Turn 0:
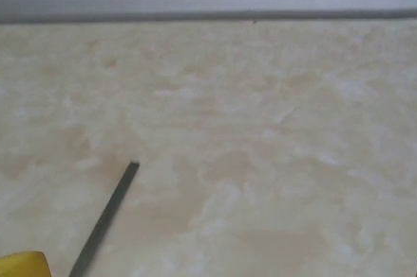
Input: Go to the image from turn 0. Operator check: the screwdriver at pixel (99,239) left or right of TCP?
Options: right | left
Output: left
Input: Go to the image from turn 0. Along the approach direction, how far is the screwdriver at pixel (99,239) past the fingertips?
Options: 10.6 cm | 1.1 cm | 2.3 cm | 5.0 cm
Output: 10.6 cm
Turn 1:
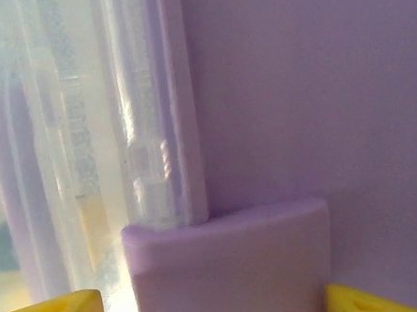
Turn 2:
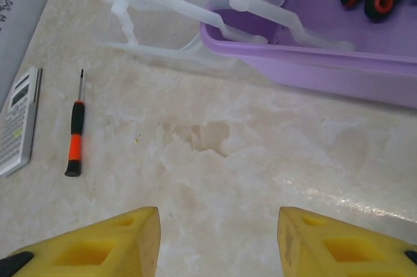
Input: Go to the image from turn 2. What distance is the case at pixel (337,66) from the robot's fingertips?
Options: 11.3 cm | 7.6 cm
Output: 7.6 cm
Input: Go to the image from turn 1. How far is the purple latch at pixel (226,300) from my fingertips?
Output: 1.1 cm.
